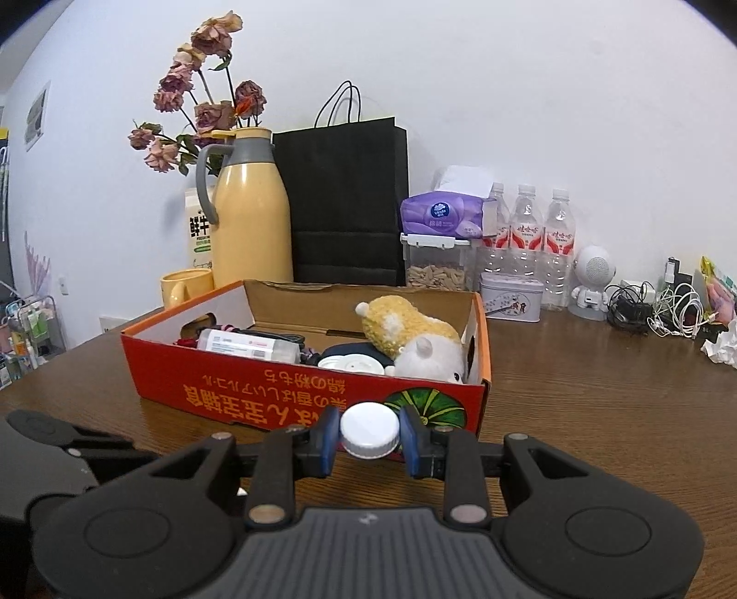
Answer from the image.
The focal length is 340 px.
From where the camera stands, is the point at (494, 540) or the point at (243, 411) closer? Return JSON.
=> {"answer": "point at (494, 540)"}
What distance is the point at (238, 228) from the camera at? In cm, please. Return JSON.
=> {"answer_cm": 48}
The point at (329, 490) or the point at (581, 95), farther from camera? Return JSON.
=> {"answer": "point at (581, 95)"}
